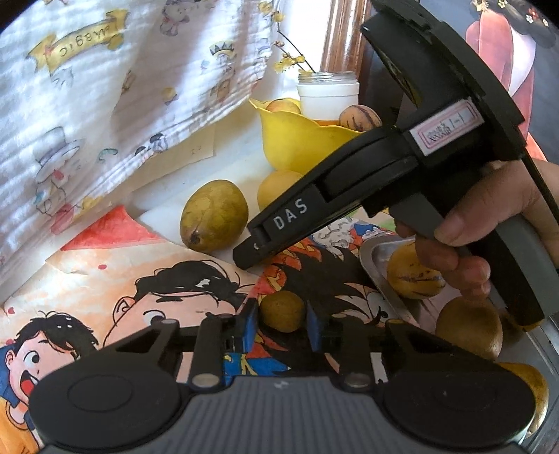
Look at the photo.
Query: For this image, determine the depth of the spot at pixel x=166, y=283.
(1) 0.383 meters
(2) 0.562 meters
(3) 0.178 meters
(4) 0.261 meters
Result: (3) 0.178 meters
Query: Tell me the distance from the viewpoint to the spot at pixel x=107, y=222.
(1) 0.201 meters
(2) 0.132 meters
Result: (1) 0.201 meters
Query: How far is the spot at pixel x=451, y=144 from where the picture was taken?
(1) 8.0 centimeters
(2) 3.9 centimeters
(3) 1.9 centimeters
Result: (1) 8.0 centimeters
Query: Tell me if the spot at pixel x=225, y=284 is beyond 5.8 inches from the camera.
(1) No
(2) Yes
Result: (2) Yes
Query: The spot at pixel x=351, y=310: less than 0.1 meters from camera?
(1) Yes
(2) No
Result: (2) No
